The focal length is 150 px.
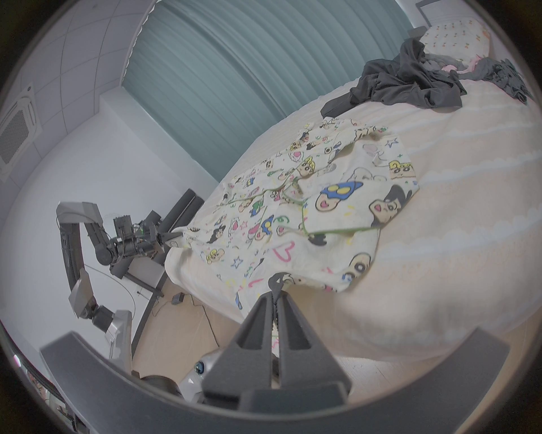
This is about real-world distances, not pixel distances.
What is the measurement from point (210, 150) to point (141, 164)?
3.591 feet

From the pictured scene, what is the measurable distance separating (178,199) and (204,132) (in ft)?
3.567

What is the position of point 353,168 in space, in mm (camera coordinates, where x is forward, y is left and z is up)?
(181, -115, 68)

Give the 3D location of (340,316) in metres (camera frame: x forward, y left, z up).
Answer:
(0.102, -0.059, -0.084)

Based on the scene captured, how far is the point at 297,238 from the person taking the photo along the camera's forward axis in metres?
0.141

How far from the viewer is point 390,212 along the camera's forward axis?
117 millimetres

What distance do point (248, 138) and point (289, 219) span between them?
194.5 centimetres

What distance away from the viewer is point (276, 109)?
4.543ft

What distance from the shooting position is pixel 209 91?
1.332 meters

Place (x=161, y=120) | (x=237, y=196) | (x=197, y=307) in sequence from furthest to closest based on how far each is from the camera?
1. (x=161, y=120)
2. (x=197, y=307)
3. (x=237, y=196)

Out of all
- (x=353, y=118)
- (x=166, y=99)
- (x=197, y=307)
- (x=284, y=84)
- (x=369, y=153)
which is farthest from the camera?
(x=166, y=99)

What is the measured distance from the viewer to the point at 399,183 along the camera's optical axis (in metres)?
0.123

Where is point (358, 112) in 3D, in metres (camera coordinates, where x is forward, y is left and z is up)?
(0.308, -0.241, 0.285)

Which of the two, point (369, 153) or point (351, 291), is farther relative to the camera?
point (369, 153)

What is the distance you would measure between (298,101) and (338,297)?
67.33 inches

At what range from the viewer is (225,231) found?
34.6 cm

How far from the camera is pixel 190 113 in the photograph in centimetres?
159.4

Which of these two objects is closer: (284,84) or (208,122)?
(284,84)

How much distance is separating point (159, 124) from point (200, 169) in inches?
42.40

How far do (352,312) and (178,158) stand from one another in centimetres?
268.5

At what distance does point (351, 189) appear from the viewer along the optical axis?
144mm

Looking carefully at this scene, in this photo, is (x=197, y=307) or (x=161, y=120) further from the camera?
(x=161, y=120)

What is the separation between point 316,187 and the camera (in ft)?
0.725
